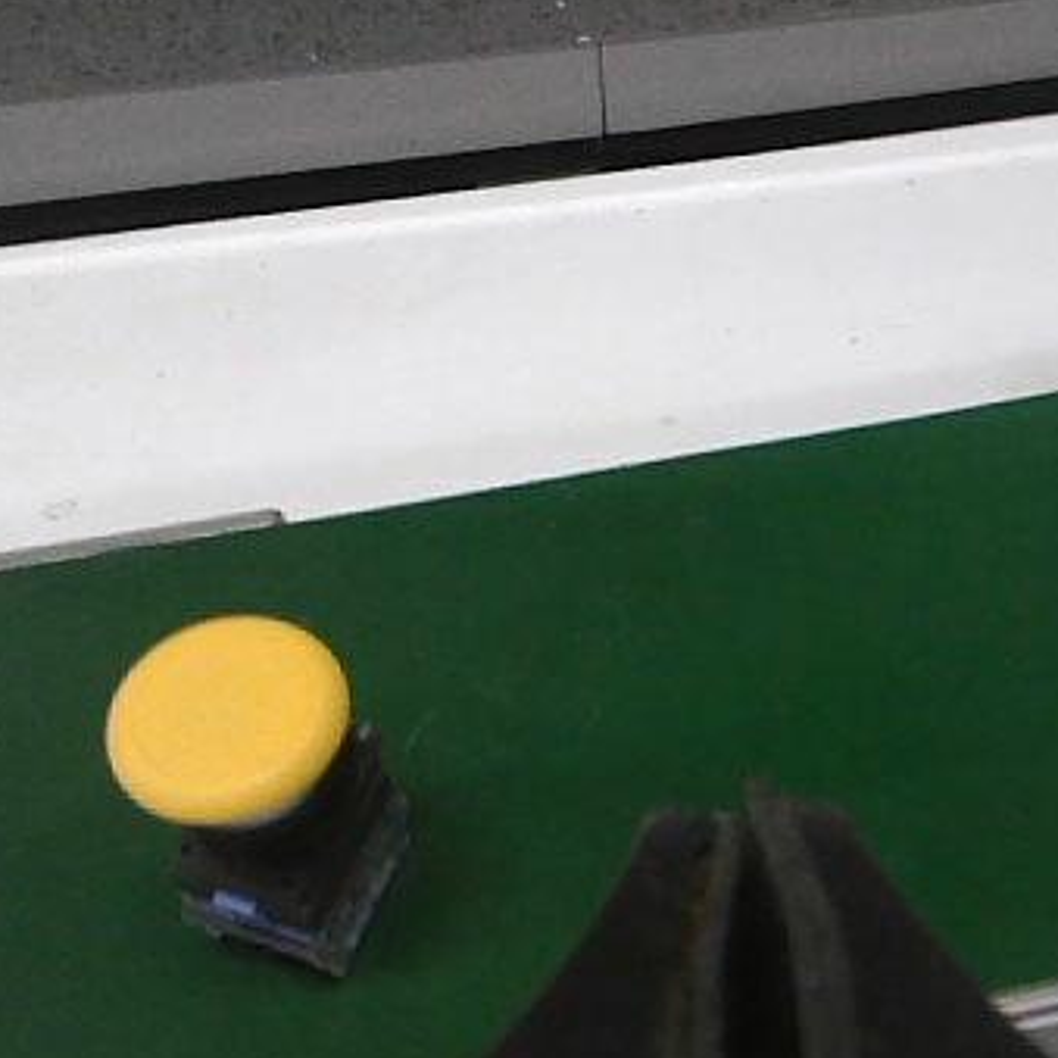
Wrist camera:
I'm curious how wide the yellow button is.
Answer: About 4 cm.
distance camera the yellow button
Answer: I'd say 26 cm.
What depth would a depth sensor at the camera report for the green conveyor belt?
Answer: Maybe 35 cm.
